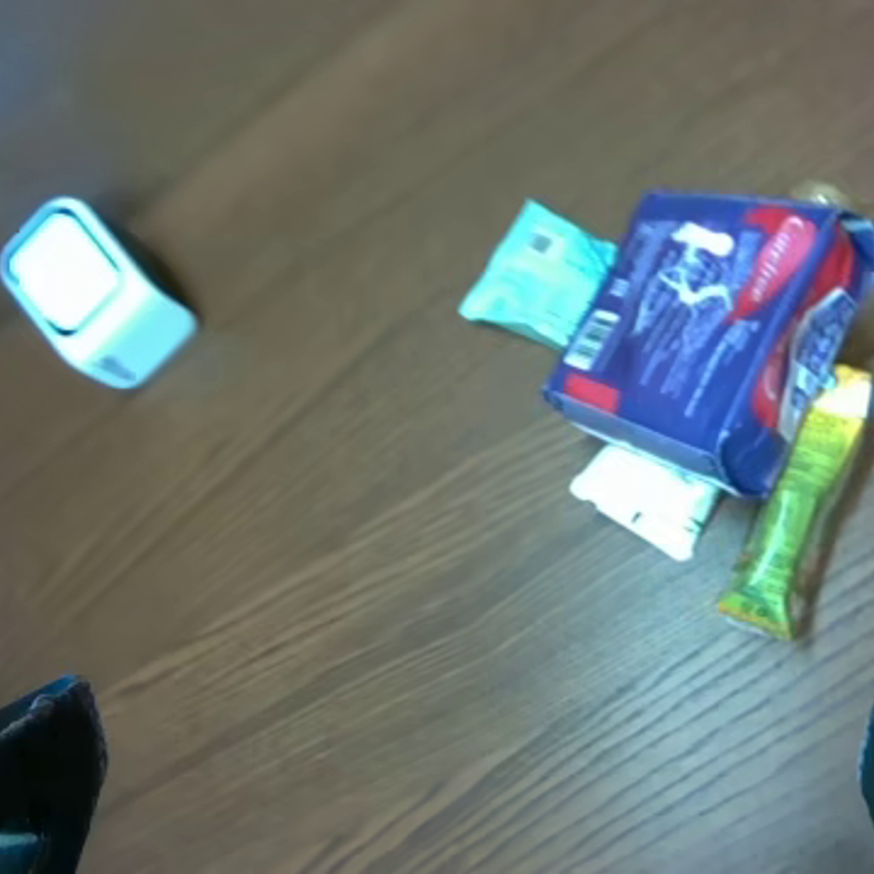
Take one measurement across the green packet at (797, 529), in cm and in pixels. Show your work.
True span ≈ 13.2 cm
Opposite edges: (753, 628), (868, 374)
Span in the image = √((868 - 753)² + (628 - 374)²) = 279 px
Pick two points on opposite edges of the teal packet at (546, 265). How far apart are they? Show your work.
True span ≈ 7.7 cm
Opposite edges: (511, 329), (570, 223)
Span in the image = √((570 - 511)² + (329 - 223)²) = 121 px
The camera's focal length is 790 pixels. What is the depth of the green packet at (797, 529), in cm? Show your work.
Depth = focal length × true span / span in the image = 790 × 13.2 / 279 = 37.4 cm
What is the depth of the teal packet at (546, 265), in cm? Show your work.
Depth = focal length × true span / span in the image = 790 × 7.7 / 121 = 50.3 cm
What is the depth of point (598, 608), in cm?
45.2
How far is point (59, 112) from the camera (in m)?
0.607
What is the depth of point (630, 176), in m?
0.517
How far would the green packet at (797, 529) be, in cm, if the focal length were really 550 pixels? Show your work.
Depth = focal length × true span / span in the image = 550 × 13.2 / 279 = 26.0 cm
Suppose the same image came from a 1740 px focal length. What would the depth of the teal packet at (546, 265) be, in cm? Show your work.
Depth = focal length × true span / span in the image = 1740 × 7.7 / 121 = 110.7 cm
